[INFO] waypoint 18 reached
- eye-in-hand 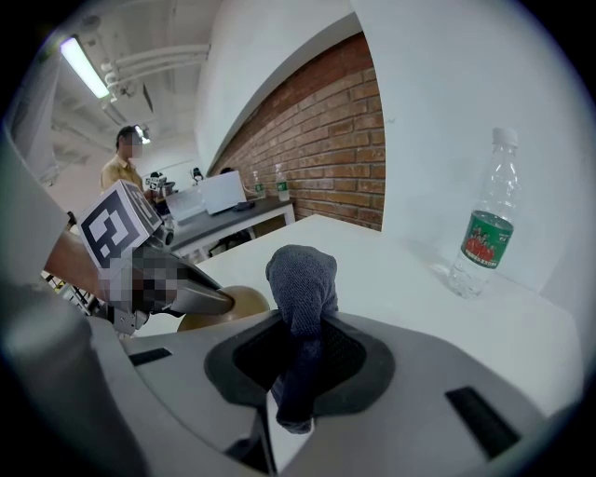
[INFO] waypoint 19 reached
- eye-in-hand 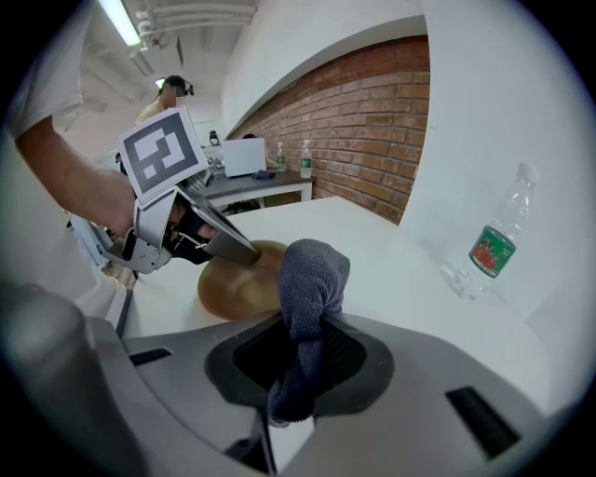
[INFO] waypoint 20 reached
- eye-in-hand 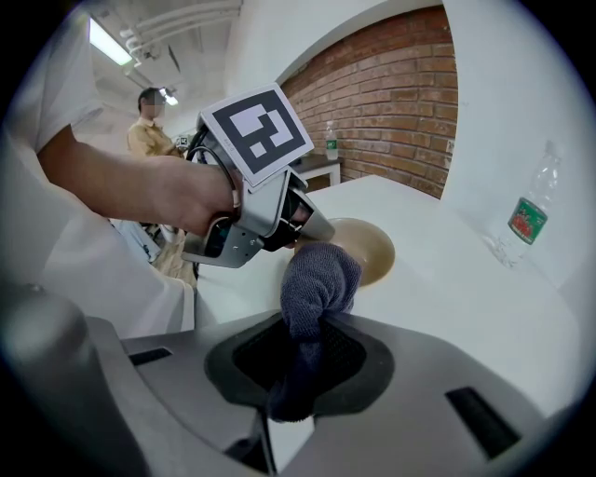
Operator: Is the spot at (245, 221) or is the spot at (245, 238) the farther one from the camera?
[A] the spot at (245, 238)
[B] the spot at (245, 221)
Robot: A
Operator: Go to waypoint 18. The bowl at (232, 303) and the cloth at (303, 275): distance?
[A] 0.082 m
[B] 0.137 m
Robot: B
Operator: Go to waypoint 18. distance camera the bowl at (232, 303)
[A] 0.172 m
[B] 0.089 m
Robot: A
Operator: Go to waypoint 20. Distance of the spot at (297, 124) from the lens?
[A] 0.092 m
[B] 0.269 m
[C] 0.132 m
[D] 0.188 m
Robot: A
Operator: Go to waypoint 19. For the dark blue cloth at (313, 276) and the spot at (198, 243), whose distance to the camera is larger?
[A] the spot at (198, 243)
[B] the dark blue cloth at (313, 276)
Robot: A
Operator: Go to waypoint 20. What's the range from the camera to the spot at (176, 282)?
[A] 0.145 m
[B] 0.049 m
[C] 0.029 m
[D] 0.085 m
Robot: A
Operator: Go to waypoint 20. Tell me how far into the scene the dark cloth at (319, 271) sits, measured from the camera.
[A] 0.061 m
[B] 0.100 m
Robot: B
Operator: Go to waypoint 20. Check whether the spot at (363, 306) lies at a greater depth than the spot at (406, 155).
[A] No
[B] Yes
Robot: A
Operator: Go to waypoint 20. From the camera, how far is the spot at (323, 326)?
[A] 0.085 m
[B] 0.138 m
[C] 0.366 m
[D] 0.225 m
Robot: A
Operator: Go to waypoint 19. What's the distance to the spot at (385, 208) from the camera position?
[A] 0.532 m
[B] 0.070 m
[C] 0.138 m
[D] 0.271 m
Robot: A
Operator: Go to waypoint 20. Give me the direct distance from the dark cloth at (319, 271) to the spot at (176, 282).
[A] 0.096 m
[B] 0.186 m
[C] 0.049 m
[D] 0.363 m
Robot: B
